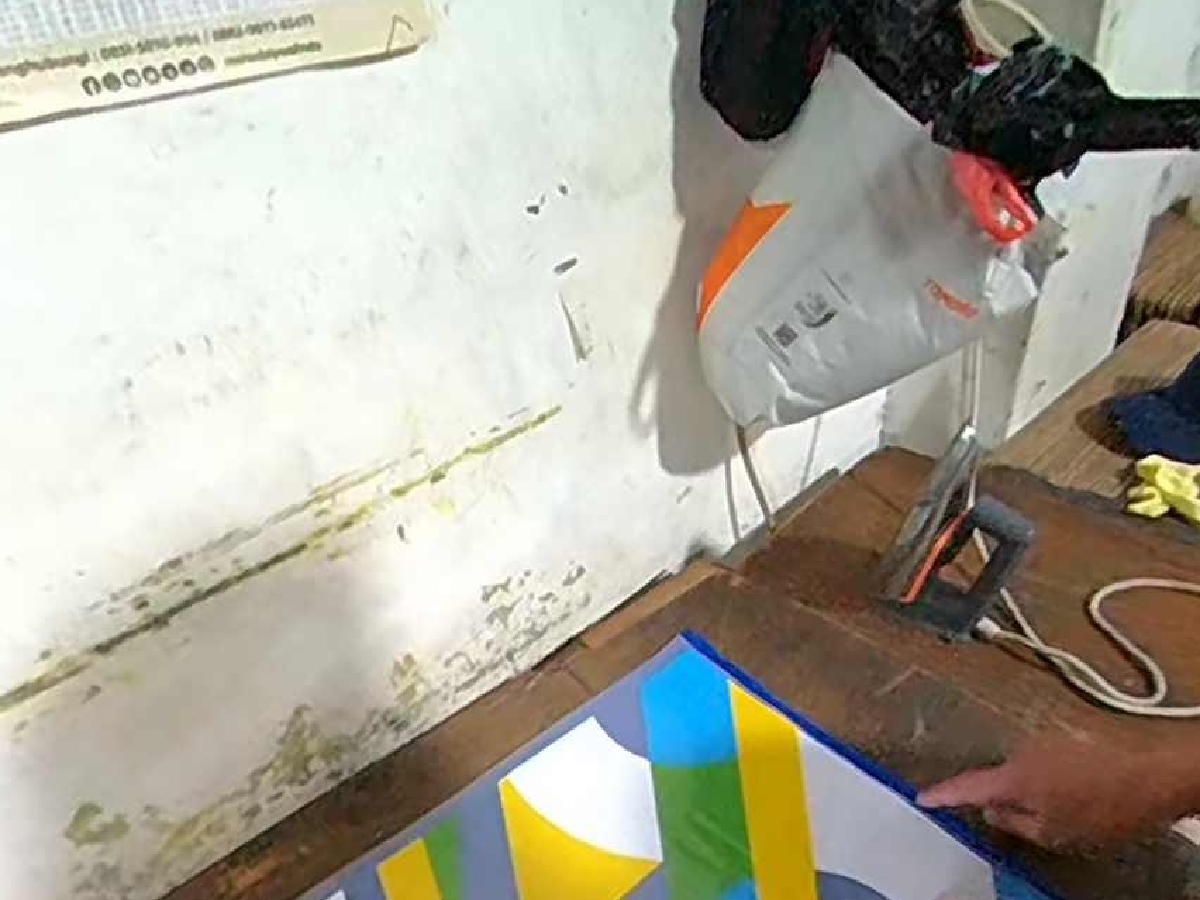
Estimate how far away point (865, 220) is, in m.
0.736
